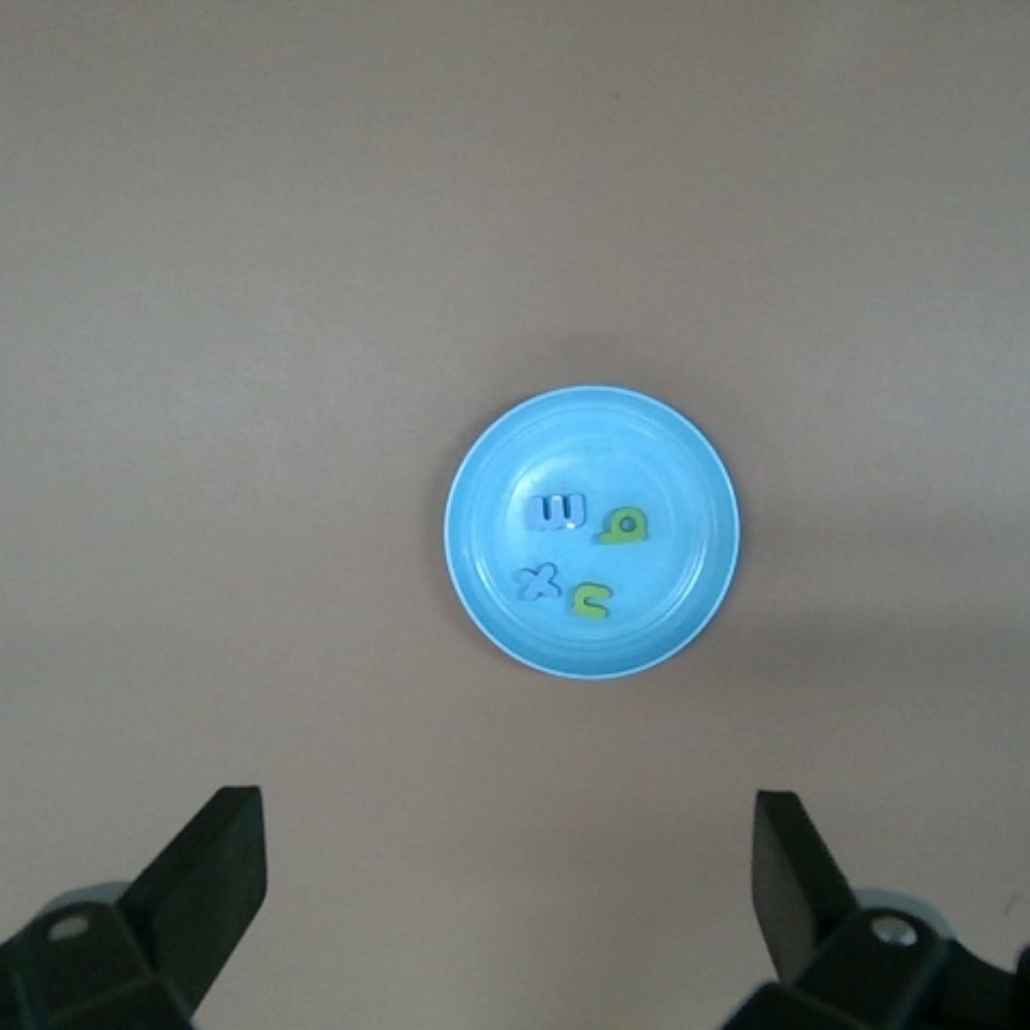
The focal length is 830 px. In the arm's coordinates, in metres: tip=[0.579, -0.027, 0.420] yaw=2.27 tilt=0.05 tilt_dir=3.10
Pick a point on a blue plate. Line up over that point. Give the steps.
Blue plate: at (593, 513)
Where the gripper would land: (527, 583)
Gap right in the image ≈ 0.047 m
Gap up in the image ≈ 0.047 m
Image right, in the arm's axes = (cos(yaw), sin(yaw)) = (cos(2.27), sin(2.27)) = (-0.644, 0.765)
Image up, in the arm's axes = (-sin(yaw), cos(yaw)) = (-0.765, -0.644)
Move = gap right × image right + gap up × image up = 0.047 × (-0.644, 0.765) + 0.047 × (-0.765, -0.644) = (-0.066, 0.006) m
Target = tip + move = (0.579, -0.027) + (-0.066, 0.006) = (0.513, -0.021) m
Length of the move = √((-0.066)² + 0.006²) = 0.066 m
Lined up before the move (within 0.02 m)? 0.066 ≥ 0.02, so no
